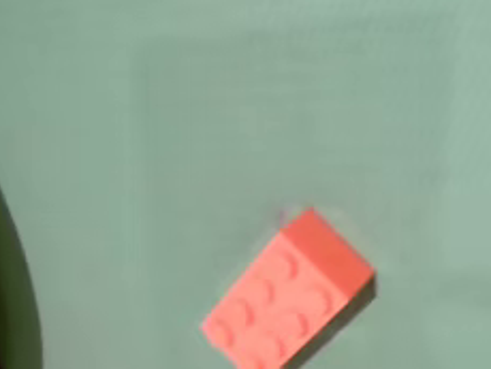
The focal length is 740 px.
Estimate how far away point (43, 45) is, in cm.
15.9
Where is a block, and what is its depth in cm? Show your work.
Location: (287, 295)
Edges: (250, 264), (316, 331)
Size in the image = sqrt((316 - 250)^2 + (331 - 264)^2) = 94 px
Real size: about 1.7 cm
Depth = focal length * real size / size in the image = 740 * 1.7 / 94 = 13.4 cm
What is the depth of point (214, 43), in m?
0.14
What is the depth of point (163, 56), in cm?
14.2
